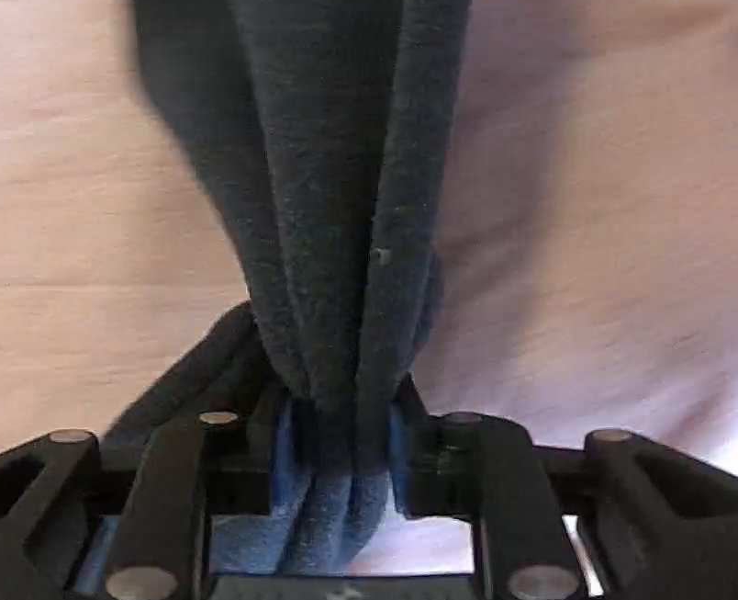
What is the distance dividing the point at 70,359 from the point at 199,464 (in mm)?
170

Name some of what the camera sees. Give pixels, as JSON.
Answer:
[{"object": "dark navy garment", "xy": [301, 3]}]

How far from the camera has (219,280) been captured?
22.4 centimetres

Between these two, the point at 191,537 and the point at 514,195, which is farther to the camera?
the point at 514,195

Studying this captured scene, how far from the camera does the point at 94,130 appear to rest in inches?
9.28

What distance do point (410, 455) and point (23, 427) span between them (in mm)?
193

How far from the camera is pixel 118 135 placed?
23.3 cm

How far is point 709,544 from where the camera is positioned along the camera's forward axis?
66mm

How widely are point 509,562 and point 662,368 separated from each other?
0.451 ft

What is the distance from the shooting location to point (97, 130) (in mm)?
235

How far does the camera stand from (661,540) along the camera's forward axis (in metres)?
0.069

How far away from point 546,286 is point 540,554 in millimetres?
129

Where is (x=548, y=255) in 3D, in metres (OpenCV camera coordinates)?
(0.051, -0.012, 0.191)

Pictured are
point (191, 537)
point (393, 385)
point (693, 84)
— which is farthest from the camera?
point (693, 84)

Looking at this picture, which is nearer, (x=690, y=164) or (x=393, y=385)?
(x=393, y=385)

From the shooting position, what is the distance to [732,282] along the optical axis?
0.184 metres

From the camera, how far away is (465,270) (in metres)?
0.195

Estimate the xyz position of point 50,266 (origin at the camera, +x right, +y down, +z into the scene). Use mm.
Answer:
(-120, -10, 238)
